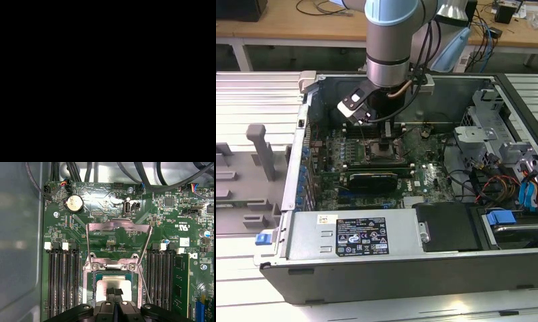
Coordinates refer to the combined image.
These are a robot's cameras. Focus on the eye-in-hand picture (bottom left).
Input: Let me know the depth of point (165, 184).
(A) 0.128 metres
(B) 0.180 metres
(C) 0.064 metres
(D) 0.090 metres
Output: B
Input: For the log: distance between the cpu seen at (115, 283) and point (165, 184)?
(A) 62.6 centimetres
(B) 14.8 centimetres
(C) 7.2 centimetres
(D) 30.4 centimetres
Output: B
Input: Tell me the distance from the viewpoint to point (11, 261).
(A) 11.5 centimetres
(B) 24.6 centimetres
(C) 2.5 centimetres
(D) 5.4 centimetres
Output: A
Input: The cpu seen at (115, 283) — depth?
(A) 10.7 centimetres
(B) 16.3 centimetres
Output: B
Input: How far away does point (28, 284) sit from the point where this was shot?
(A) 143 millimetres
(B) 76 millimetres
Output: A
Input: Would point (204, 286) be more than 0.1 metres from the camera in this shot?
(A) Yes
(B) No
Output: A
